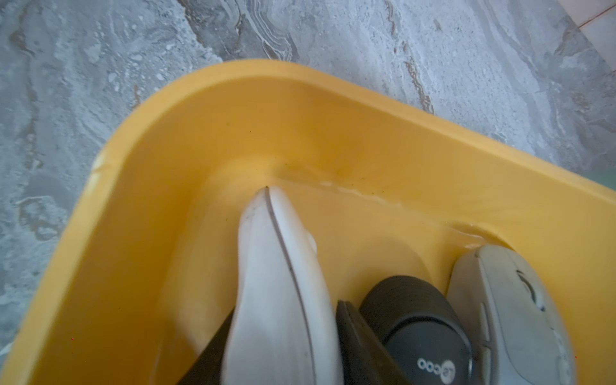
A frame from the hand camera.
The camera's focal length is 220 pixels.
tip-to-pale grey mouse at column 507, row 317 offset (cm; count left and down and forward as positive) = -10.2, 1.0, 0.6
